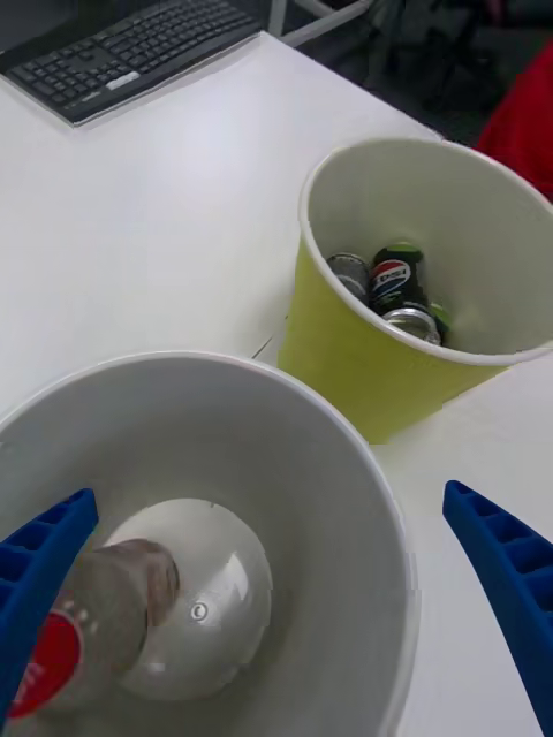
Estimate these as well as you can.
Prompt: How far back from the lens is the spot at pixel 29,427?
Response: 0.209 m

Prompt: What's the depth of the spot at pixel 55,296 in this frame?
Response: 0.501 m

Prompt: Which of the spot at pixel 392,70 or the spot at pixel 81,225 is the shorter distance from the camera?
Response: the spot at pixel 81,225

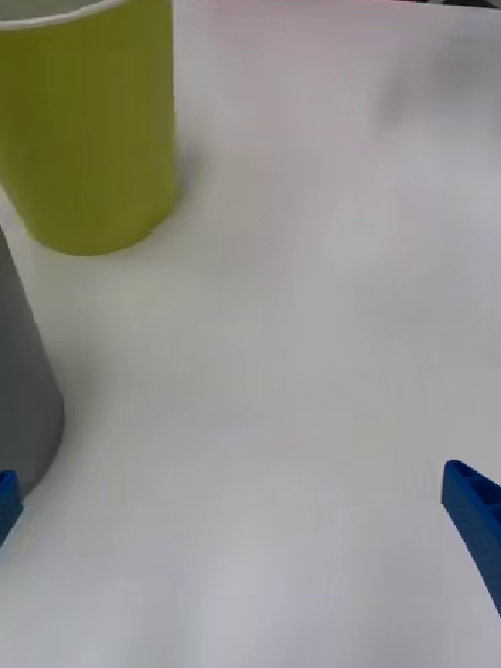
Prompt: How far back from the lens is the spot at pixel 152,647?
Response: 0.337 m

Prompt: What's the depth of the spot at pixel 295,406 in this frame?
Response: 0.424 m

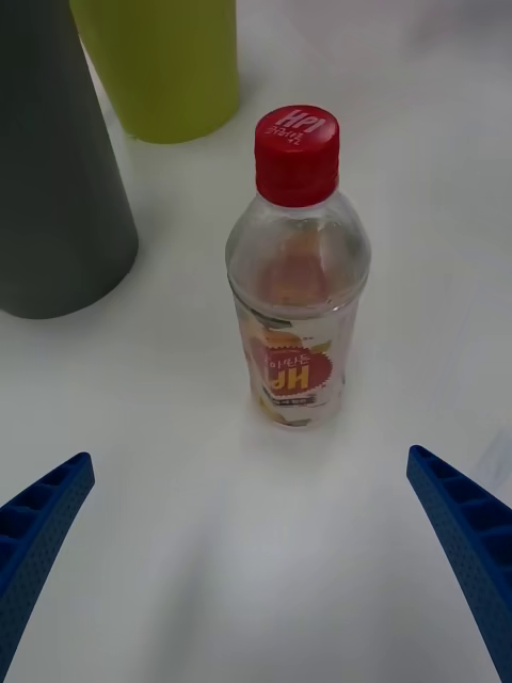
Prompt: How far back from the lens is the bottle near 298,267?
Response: 0.173 m

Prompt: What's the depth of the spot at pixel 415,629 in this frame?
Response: 0.239 m

